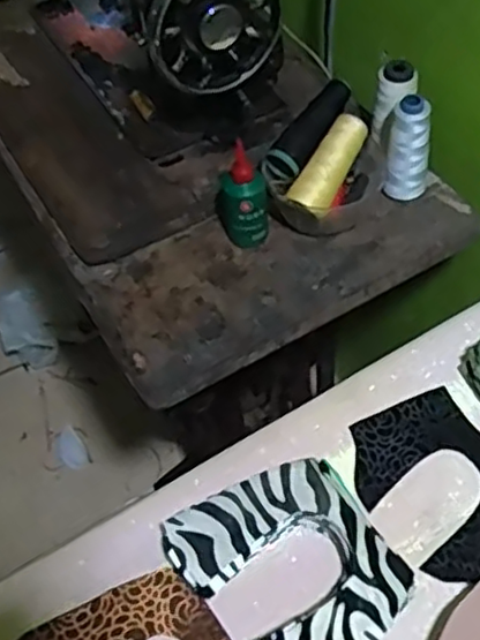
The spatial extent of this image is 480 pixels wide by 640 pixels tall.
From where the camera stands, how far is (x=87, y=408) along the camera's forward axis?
151.1 centimetres

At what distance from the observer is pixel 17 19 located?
990 mm

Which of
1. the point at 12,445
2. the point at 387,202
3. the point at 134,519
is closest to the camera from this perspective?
the point at 134,519

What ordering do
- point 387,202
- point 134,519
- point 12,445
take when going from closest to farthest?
point 134,519 → point 387,202 → point 12,445

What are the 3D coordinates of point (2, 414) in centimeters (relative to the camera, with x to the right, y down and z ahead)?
(-45.6, 18.2, 150.9)

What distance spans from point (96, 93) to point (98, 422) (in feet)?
2.47

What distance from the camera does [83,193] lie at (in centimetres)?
78.9

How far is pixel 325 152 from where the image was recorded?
2.386 ft

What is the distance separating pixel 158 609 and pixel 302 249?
364 millimetres

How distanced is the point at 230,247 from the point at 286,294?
81 mm

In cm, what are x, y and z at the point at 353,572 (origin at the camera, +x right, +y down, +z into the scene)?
(8.0, 17.5, 52.3)

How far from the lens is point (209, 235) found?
0.77m

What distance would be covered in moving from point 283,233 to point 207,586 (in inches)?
14.41

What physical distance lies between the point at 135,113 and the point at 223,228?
18.9 cm

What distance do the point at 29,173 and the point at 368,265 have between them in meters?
0.37

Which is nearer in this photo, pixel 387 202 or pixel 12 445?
pixel 387 202

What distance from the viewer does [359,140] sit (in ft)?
2.42

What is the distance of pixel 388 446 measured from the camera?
608mm

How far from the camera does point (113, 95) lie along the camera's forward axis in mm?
889

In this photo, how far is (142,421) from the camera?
1.45 m

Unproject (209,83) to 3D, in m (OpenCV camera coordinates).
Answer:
(-0.029, -0.233, 0.742)
